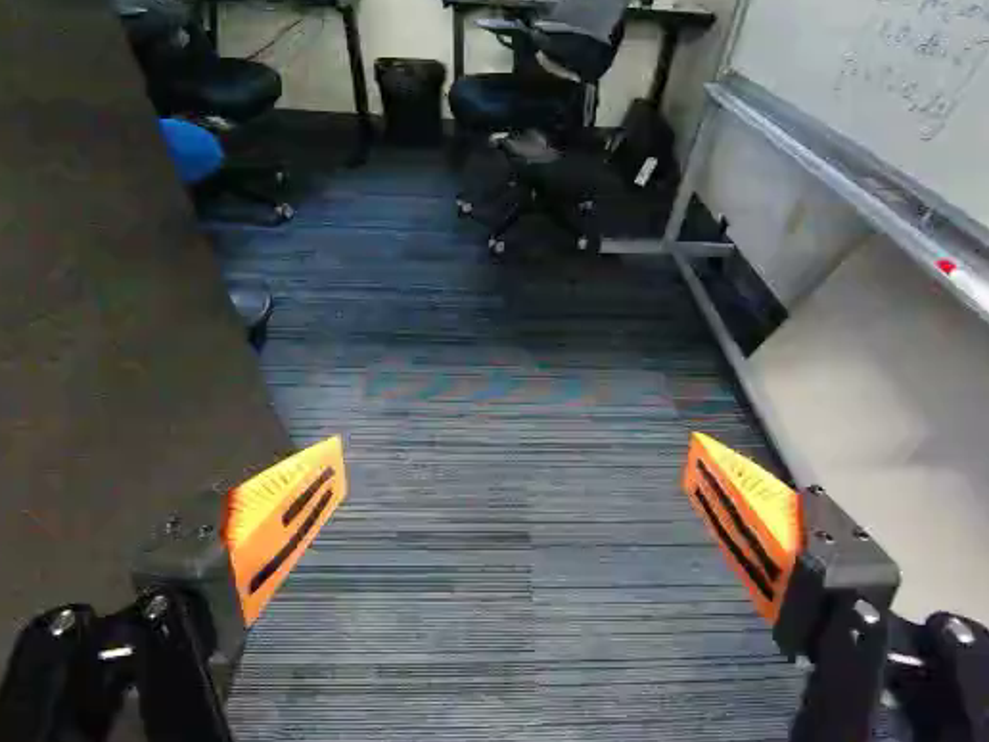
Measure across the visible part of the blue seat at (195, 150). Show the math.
Physical size ≈ 15.3 cm
Endpoints: (182, 118), (207, 177)
Apparent size = sqrt((207 - 182)^2 + (177 - 118)^2) = 64 px
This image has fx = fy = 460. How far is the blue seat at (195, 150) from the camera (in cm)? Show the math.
Distance from the camera = focal length * physical size / apparent size = 460 * 15.3 / 64 = 110.0 cm
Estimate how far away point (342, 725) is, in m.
0.77
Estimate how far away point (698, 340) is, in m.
1.54
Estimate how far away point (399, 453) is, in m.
1.17
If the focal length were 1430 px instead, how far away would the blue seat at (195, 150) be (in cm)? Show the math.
Distance from the camera = focal length * physical size / apparent size = 1430 * 15.3 / 64 = 341.9 cm
